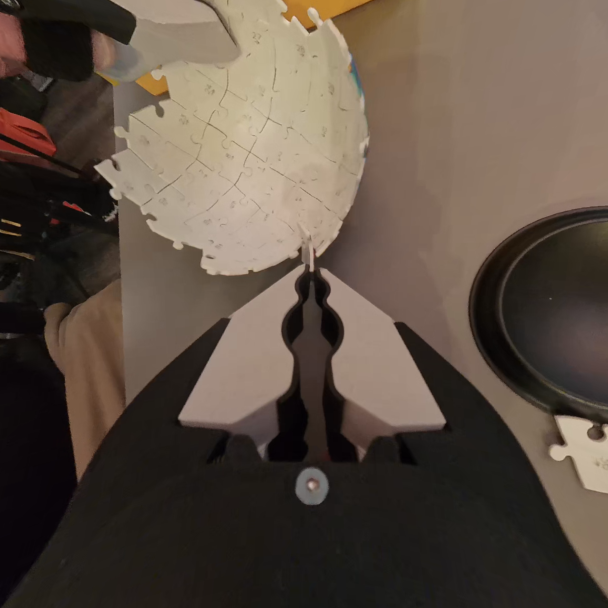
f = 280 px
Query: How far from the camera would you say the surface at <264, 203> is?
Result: 6.9in
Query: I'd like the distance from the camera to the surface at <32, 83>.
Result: 94.4in
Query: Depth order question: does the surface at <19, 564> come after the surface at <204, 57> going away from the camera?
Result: yes
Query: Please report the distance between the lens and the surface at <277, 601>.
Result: 1.5in
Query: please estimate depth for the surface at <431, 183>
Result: 5.9in
